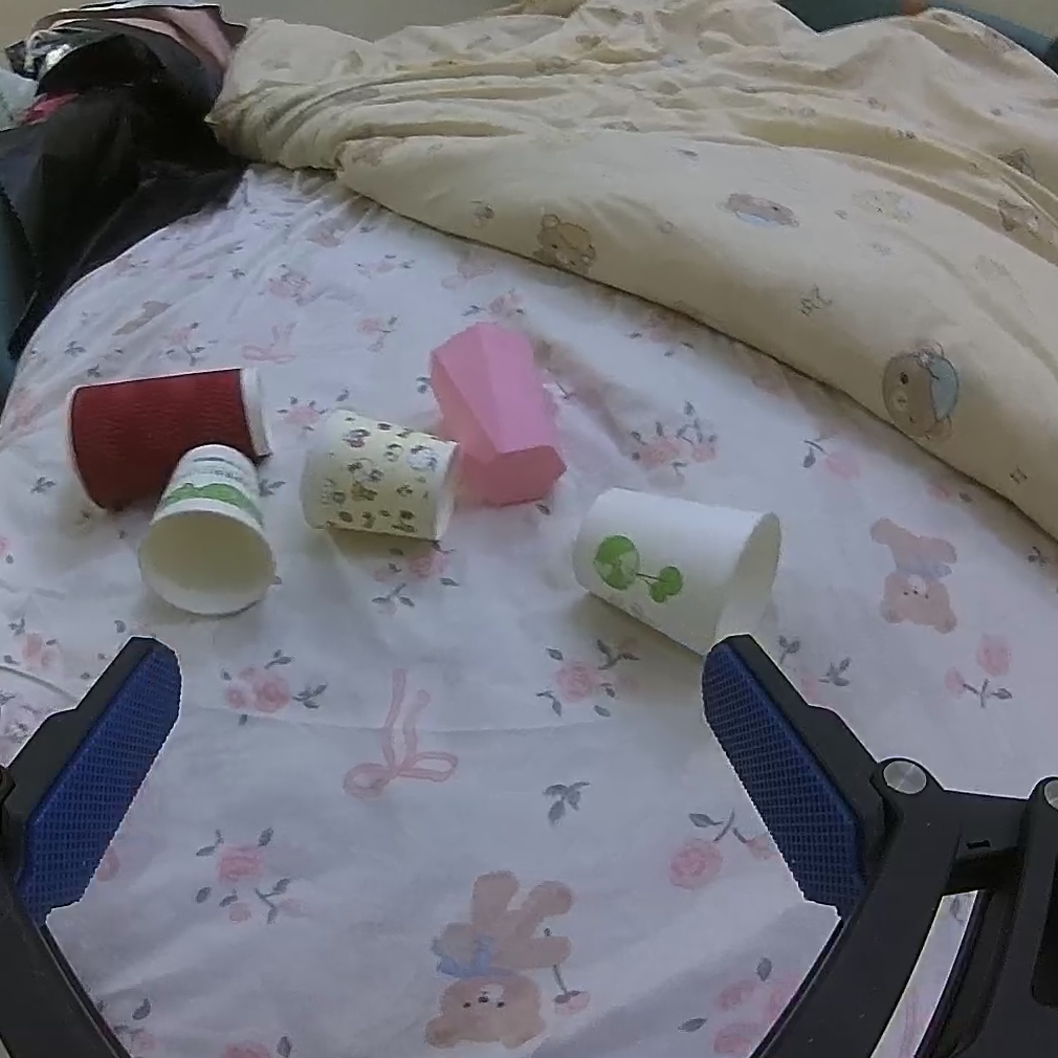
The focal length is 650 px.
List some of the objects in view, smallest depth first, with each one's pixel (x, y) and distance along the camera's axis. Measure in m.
1. white paper cup: [701, 575], 0.239 m
2. white paper cup: [205, 549], 0.316 m
3. white paper cup: [361, 474], 0.322 m
4. pink plastic cup: [488, 388], 0.359 m
5. red paper cup: [127, 439], 0.368 m

